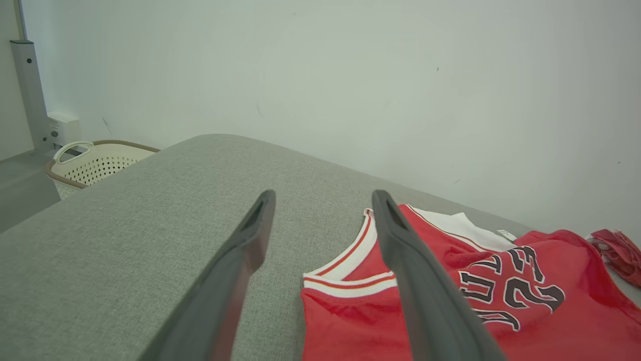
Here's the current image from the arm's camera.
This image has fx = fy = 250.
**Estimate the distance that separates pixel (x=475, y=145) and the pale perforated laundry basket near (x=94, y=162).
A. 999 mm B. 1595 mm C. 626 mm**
A.

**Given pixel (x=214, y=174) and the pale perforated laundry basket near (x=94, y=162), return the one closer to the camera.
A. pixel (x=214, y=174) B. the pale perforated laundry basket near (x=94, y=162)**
A.

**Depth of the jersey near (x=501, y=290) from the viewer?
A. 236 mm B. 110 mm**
A.

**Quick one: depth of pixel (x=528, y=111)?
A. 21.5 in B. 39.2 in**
A.

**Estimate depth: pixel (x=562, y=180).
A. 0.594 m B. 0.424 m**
A.

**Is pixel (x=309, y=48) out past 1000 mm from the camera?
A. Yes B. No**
B.

